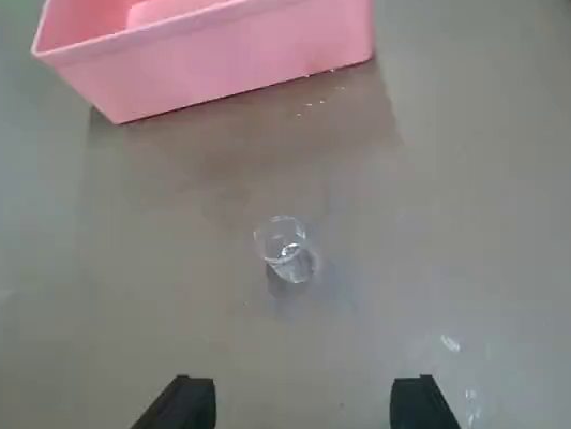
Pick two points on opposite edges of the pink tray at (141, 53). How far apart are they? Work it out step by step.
Actual span ≈ 31.4 cm
Edge pixels: (36, 57), (370, 57)
Span in the image = 370 − 36 = 334 px
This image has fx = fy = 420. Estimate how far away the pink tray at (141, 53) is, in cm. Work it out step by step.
Distance = focal length × actual span ÷ span in the image = 420 × 31.4 ÷ 334 = 39.5 cm
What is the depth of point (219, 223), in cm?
38.2
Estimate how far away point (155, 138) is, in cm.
44.6
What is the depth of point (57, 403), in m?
0.33
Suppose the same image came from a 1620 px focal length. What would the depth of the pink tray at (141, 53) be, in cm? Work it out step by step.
Distance = focal length × actual span ÷ span in the image = 1620 × 31.4 ÷ 334 = 152.3 cm
